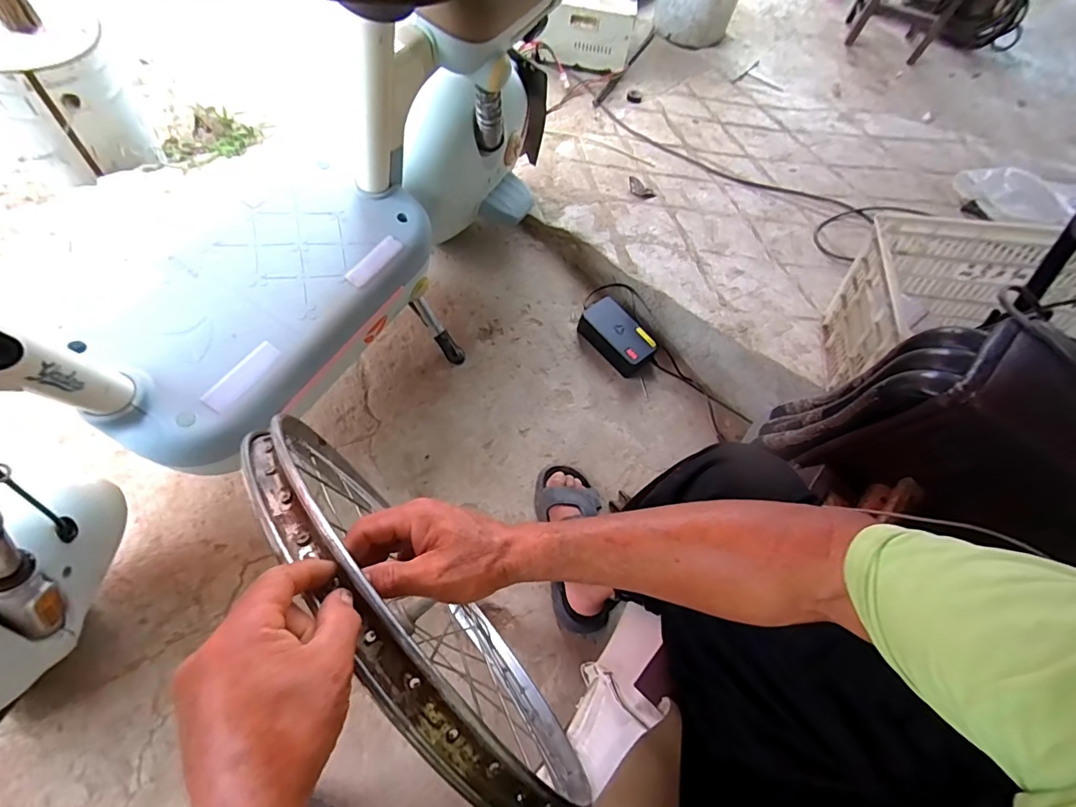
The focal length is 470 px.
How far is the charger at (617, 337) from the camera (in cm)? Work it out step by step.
Opposite edges: (586, 306), (646, 365)
Physical size ≈ 18.0 cm
Size in pixels = √((646 - 586)² + (365 - 306)²) = 84 px
Distance = focal length × physical size / size in pixels = 470 × 18.0 / 84 = 100.7 cm
